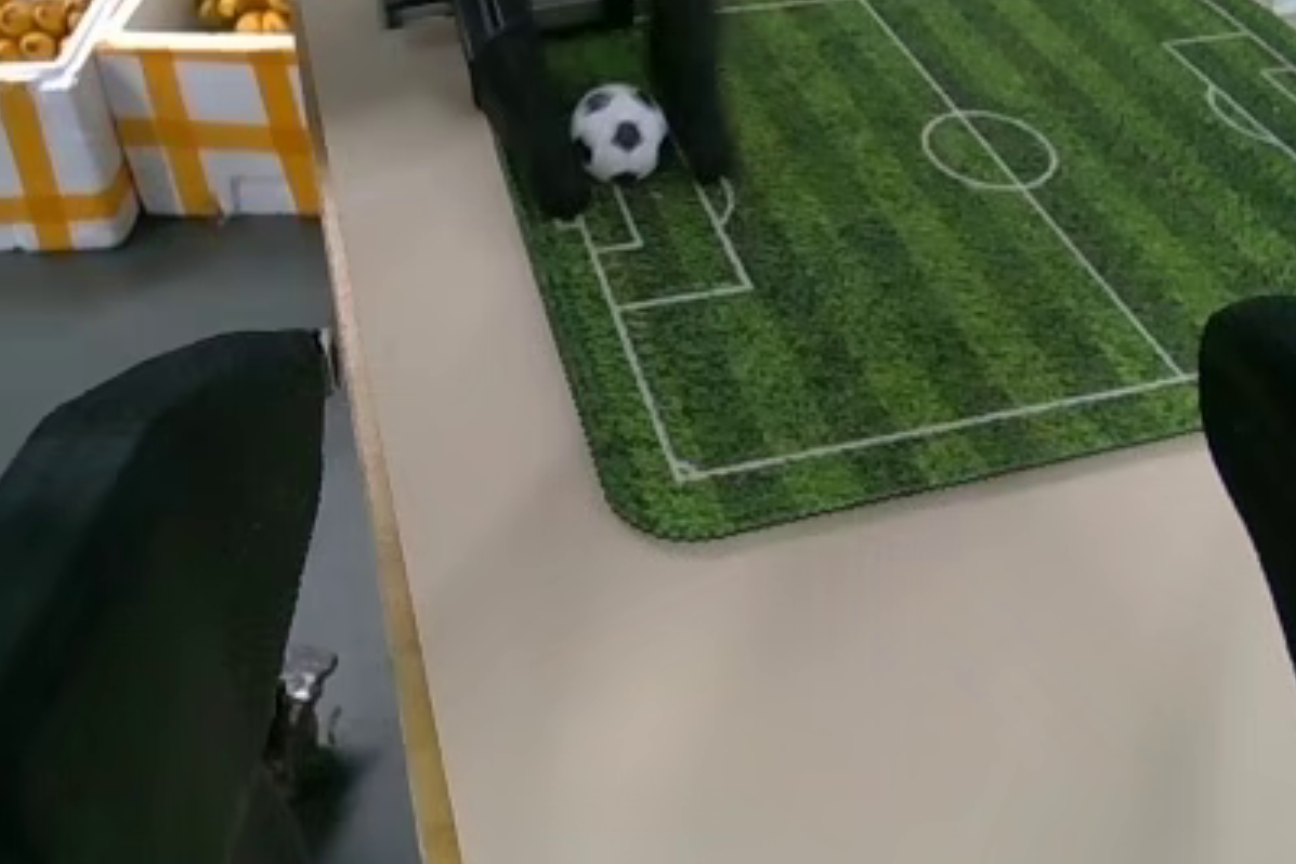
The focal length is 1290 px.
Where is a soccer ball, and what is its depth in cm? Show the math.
Location: (622, 131)
Edge pixels: (620, 86), (620, 180)
Span in the image = 180 - 86 = 94 px
Physical span ≈ 2.2 cm
Depth = focal length × physical span / span in the image = 1290 × 2.2 / 94 = 30.2 cm
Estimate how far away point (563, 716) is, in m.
0.193
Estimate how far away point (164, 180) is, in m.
1.452
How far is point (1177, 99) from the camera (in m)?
0.343
